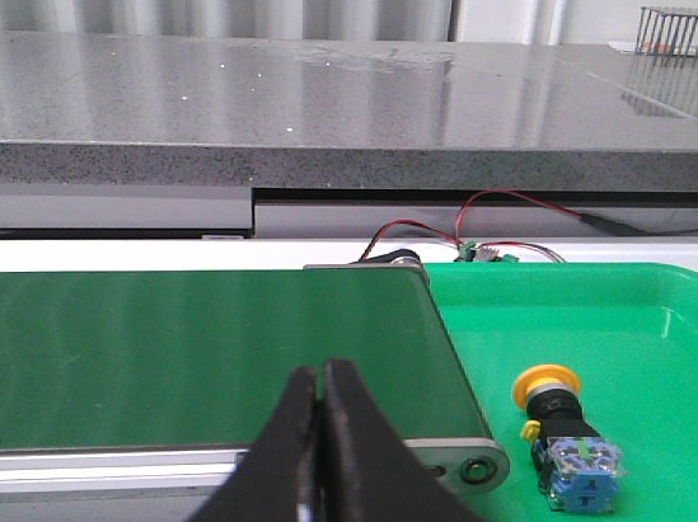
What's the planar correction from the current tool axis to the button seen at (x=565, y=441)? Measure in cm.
Right: 12.2 cm, down: 13.6 cm.
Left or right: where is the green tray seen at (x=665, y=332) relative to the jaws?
Right.
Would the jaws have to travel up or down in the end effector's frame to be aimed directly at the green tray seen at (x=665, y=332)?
Down.
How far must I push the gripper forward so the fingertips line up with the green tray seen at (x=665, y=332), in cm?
31.3 cm.
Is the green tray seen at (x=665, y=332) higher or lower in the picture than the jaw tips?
Higher.
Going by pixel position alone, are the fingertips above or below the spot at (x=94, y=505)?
Above.
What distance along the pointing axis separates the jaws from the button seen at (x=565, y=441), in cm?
16.7 cm.
